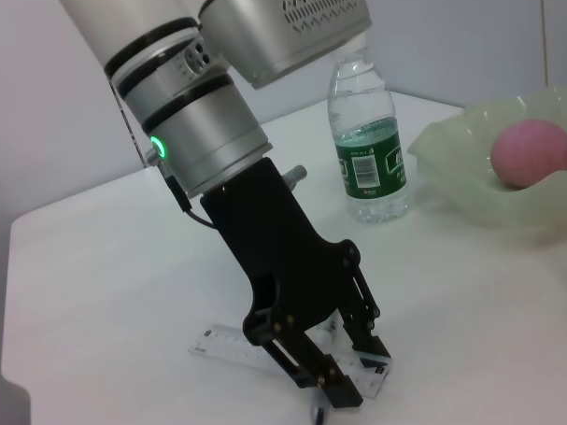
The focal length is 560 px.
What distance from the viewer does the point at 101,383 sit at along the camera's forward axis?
43.1 centimetres

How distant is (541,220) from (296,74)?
0.55 m

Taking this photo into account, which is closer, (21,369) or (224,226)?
(224,226)

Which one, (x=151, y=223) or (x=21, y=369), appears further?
(x=151, y=223)

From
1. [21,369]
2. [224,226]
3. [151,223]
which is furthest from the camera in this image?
[151,223]

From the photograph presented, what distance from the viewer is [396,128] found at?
1.675ft

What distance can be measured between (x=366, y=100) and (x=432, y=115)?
0.30 meters

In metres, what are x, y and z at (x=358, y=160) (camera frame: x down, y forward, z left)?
(-0.047, 0.508, -0.067)

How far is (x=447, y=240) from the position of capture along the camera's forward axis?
48.3 centimetres

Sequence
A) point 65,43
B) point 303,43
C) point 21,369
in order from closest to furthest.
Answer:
point 303,43, point 21,369, point 65,43

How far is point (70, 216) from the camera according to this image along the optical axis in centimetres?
76.7

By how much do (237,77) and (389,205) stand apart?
1.462 ft

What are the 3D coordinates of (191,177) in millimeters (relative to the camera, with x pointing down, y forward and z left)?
(-19, 310, 51)

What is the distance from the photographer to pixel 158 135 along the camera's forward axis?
310 millimetres

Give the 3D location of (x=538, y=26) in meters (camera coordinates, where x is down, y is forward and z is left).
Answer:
(-0.193, 0.588, -0.264)

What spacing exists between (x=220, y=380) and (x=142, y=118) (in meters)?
0.19

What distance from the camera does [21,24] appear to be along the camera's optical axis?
29.59 inches

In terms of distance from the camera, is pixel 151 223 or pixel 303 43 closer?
pixel 303 43

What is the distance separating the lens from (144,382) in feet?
1.37

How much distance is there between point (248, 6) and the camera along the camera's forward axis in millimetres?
270

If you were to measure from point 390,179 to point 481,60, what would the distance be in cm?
27.3

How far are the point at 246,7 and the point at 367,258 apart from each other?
27.4 centimetres

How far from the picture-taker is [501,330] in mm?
373
